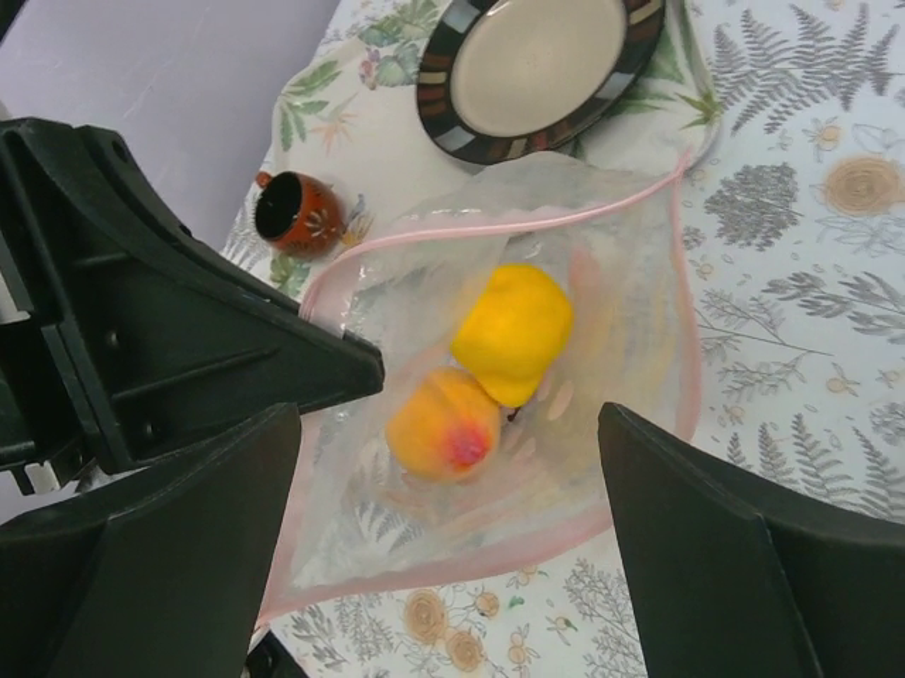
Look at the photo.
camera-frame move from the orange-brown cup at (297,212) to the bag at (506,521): 0.199 m right, 0.266 m down and 0.167 m back
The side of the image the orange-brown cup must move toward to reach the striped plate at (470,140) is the right.
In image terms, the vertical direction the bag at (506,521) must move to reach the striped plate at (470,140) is up.
